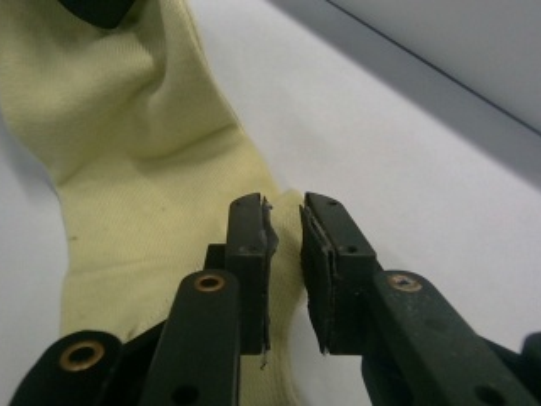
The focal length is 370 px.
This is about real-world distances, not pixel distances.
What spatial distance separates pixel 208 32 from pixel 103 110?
0.11 meters

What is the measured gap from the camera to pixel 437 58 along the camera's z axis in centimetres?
18.5

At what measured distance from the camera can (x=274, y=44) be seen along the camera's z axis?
0.663 feet

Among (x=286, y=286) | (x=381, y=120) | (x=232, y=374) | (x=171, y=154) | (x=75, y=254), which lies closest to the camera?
(x=232, y=374)

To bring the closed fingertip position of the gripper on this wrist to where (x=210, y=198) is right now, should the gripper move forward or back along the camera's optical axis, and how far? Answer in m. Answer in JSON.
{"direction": "forward", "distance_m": 0.025}

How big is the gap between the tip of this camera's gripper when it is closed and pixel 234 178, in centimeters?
3.9

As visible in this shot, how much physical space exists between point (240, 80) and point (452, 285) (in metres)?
0.13

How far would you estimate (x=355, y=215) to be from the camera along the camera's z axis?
5.73 inches

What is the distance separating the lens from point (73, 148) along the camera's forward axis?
0.13 meters

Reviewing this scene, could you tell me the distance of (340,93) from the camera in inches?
7.18

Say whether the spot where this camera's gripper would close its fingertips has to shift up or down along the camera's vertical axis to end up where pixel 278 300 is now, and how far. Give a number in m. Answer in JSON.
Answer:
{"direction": "down", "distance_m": 0.020}

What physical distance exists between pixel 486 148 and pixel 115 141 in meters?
0.16

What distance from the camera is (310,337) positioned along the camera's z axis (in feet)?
0.34

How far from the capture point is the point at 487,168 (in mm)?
160

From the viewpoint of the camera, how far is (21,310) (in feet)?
0.40

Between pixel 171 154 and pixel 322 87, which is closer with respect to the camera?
pixel 171 154

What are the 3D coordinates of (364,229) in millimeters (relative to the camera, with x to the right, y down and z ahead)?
(36, 10, 143)

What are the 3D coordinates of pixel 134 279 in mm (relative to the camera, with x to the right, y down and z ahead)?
(-43, 25, 115)

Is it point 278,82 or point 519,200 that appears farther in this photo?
point 278,82

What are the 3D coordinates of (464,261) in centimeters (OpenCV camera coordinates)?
(7.0, 2.1, 13.7)

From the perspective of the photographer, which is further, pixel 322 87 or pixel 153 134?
pixel 322 87

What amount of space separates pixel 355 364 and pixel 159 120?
0.342 ft

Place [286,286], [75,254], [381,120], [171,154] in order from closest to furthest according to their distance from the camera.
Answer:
1. [286,286]
2. [75,254]
3. [171,154]
4. [381,120]

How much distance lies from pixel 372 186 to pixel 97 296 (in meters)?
0.11

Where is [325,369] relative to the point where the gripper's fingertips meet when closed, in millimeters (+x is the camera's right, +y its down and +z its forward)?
(14, 46, 3)

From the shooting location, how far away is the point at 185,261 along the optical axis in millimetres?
120

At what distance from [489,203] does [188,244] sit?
11.9 cm
